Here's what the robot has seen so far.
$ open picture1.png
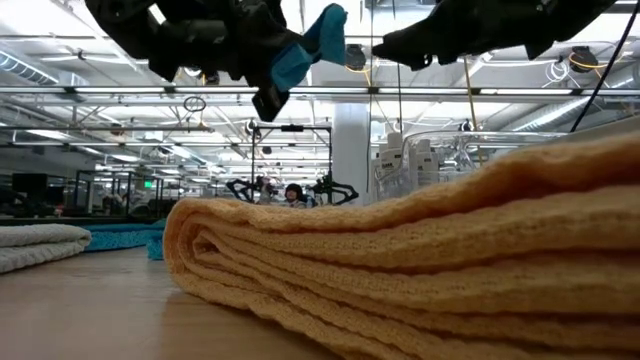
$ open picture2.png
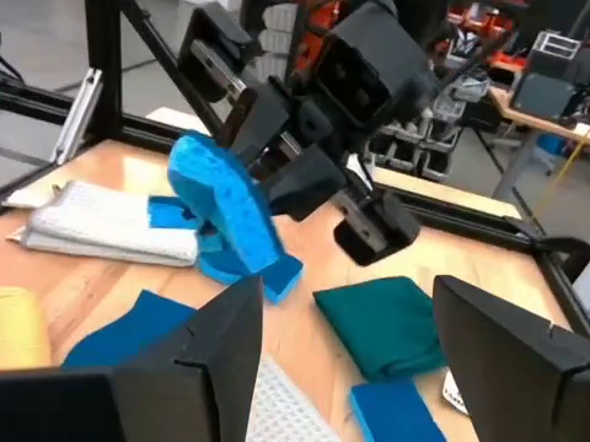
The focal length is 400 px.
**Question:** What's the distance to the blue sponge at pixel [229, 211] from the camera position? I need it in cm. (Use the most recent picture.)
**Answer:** 15.6 cm.

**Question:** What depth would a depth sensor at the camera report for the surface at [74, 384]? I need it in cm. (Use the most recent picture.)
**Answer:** 3.5 cm.

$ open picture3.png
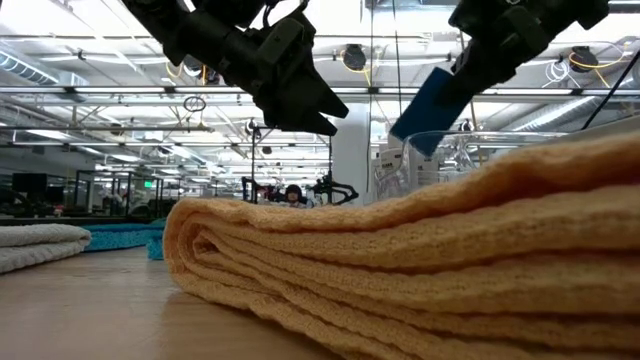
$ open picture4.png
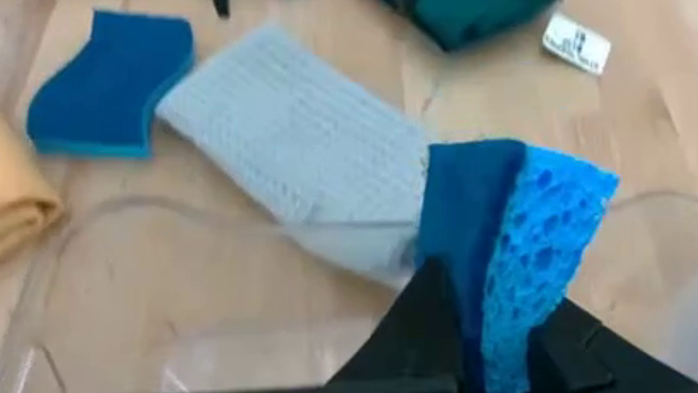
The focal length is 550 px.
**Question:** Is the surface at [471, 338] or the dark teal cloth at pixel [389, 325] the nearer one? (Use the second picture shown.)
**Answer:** The surface at [471, 338].

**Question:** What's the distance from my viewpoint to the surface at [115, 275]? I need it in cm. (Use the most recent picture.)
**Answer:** 29.8 cm.

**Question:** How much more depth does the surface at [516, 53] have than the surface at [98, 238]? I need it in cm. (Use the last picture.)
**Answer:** 7.5 cm.

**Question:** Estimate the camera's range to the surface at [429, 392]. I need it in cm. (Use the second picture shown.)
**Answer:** 36.8 cm.

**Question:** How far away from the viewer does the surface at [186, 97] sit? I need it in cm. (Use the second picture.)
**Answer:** 59.6 cm.

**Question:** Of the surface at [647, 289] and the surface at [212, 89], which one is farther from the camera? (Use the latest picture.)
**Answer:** The surface at [212, 89].

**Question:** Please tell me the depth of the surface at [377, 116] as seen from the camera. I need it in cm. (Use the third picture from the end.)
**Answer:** 21.8 cm.

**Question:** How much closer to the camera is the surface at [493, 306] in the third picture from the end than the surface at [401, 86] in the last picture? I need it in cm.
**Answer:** 28.5 cm.

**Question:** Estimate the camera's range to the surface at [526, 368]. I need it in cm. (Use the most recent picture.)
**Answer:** 7.2 cm.

